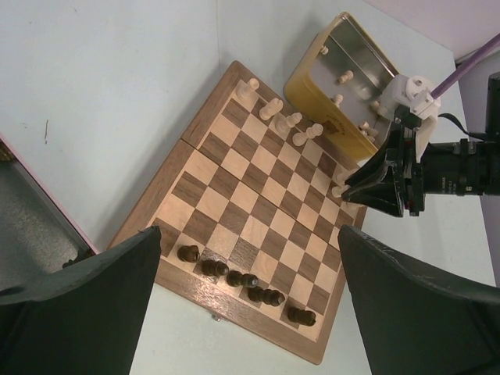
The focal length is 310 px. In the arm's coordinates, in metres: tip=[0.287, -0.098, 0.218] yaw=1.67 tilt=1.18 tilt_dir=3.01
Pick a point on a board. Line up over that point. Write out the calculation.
Board: pixel (235, 191)
Spot straight below the gripper: (154, 247)
Error right in the image ≈ 0.083 m
Error up in the image ≈ 0.065 m
Image right, in the arm's axes = (cos(yaw), sin(yaw)) = (cos(1.67), sin(1.67)) = (-0.099, 0.995)
Image up, in the arm's axes = (-sin(yaw), cos(yaw)) = (-0.995, -0.099)
Move = error right × image right + error up × image up = 0.083 × (-0.099, 0.995) + 0.065 × (-0.995, -0.099) = (-0.073, 0.076) m
Target = tip + move = (0.287, -0.098) + (-0.073, 0.076) = (0.214, -0.022) m
Distance to move = √((-0.073)² + 0.076²) = 0.105 m
Already lined up (within 0.02 m)? 0.105 ≥ 0.02, so no
